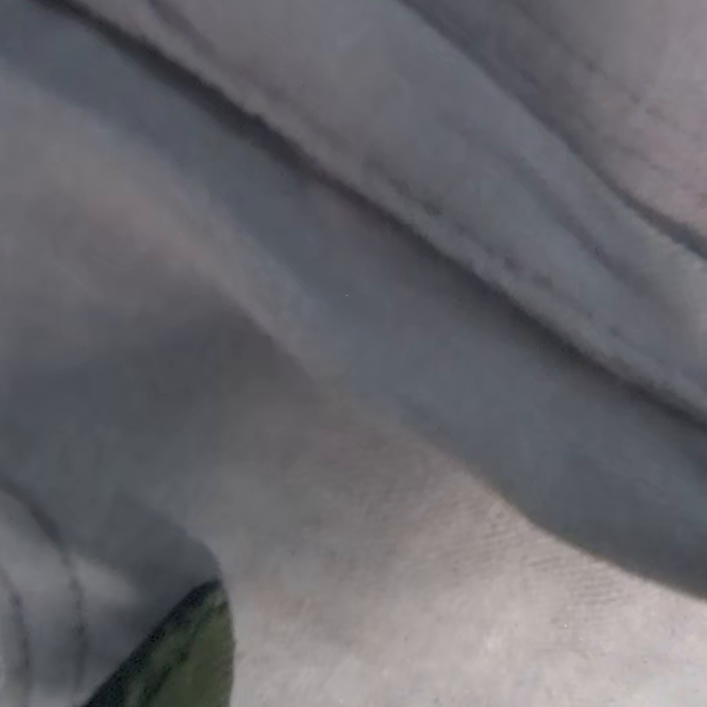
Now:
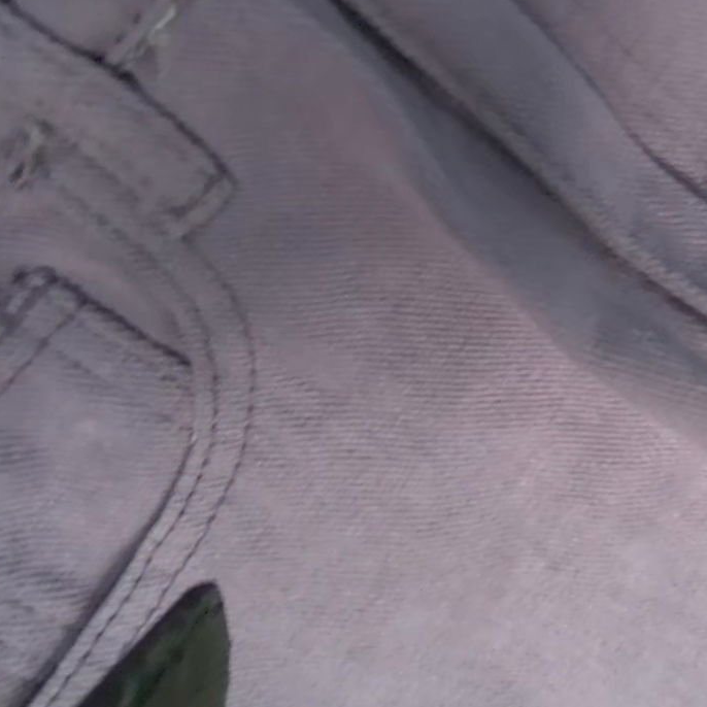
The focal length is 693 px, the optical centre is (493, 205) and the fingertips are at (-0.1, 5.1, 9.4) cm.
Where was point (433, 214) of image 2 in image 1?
[315, 338]
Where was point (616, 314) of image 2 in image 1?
[601, 448]
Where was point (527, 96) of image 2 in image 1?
[442, 154]
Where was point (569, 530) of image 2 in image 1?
[556, 691]
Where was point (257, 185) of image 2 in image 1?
[17, 342]
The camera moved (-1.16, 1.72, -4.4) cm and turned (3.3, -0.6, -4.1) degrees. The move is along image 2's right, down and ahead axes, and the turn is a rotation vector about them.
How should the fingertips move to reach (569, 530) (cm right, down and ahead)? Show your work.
Same point in image 1: (556, 691)
Lens distortion: small
With the camera's turn undone = (556, 691) rotated by (-3.3, 0.6, 4.1) degrees = (528, 757)
Shift in y = 757 - 530 = 227 px
Pixels from centre = 757 - 205 = 552 px
Depth = (focal length * move down - pixels from centre * move ahead) / shift = (693 * 1.72 - 552 * (-4.4)) / 227 = (1191.96 - (-2428.8)) / 227 = 3620.76 / 227 = 16.0 cm
Right of the camera ≈ 1.8 cm
Down from the camera ≈ 6.9 cm
Offset = (right, down, depth) - fingertips = (1.8, 6.9, 16.0) - (-0.1, 5.1, 9.4) = (1.9, 1.8, 6.6) cm
Between the fingers? no
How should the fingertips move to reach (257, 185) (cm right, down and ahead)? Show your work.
Same point in image 1: (17, 342)
Lens distortion: small
With the camera's turn undone = (17, 342) rotated by (-3.3, 0.6, 4.1) degrees = (12, 348)
Shift in x = 12 - 257 = -245 px
Pixels from centre = 12 - 493 = -481 px
Depth = (focal length * move right - pixels from centre * move ahead) / shift = (693 * (-1.16) - (-481) * (-4.4)) / (-245) = (-803.88 - 2116.4) / (-245) = -2920.28 / (-245) = 11.9 cm
Right of the camera = (x - centre x) * depth / focal length = (257 - 493) * 11.9 / 693 = -4.1 cm
Down from the camera = (y - centre y) * depth / focal length = (185 - 205) * 11.9 / 693 = -0.3 cm
Offset = (right, down, depth) - fingertips = (-4.1, -0.3, 11.9) - (-0.1, 5.1, 9.4) = (-4.0, -5.4, 2.5) cm
Between the fingers? no
